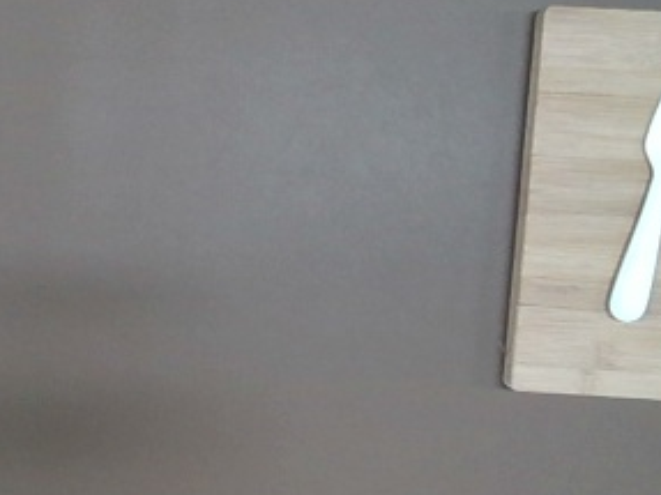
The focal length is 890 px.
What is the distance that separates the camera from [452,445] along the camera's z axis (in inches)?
23.54

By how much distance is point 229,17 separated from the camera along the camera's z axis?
56.2 cm

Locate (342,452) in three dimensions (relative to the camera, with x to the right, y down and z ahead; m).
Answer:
(0.006, 0.134, 0.588)

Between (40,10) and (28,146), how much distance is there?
0.086 metres

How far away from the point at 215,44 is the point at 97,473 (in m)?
0.288

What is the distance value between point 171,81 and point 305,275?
150mm

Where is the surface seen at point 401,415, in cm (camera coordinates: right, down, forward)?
(4.5, 11.0, 59.2)

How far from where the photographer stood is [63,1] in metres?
0.548

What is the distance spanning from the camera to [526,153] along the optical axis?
1.918ft

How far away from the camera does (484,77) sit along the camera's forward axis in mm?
587

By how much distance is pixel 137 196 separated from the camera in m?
0.561

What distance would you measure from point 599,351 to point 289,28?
282mm

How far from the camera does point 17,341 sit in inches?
21.85

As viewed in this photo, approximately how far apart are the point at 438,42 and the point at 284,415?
0.257m

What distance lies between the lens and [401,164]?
0.583 m

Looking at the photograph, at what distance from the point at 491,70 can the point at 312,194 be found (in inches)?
5.36

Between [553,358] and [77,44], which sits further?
[553,358]

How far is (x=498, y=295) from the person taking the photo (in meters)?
0.596

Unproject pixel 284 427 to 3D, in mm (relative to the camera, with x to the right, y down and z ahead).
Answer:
(-31, 118, 582)

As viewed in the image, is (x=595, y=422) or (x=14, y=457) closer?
(x=14, y=457)
